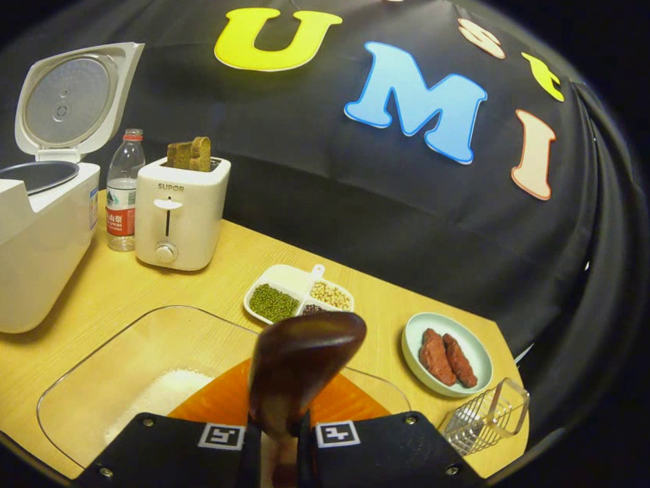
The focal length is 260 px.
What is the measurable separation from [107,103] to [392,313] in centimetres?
60.6

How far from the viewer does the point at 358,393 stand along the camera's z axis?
0.096 m

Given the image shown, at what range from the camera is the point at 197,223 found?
0.303m

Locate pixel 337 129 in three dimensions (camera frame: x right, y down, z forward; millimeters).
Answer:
(40, -304, 539)

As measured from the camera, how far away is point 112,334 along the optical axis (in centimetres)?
18.2

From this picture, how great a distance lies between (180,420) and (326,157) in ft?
1.948

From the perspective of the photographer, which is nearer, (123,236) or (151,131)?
(123,236)

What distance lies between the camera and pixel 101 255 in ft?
0.909

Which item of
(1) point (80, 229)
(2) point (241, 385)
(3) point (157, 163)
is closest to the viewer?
(2) point (241, 385)

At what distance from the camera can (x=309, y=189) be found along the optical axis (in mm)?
594

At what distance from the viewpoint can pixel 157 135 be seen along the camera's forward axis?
20.68 inches

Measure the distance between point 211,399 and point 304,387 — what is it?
50 millimetres

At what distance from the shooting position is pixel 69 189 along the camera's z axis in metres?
0.157

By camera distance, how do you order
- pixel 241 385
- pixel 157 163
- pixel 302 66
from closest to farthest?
pixel 241 385, pixel 157 163, pixel 302 66

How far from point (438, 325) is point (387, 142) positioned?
46.4 cm

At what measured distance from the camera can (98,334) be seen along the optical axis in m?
0.170

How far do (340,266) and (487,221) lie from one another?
45.0 cm

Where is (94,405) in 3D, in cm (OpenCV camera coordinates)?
(-18.1, 15.4, 9.5)

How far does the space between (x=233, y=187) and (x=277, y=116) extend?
23.1 cm

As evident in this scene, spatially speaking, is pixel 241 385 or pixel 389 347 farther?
pixel 389 347

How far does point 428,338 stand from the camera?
374mm

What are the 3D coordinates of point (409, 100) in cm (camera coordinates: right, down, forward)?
(22.9, -39.7, 50.4)

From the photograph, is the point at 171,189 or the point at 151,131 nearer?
the point at 171,189
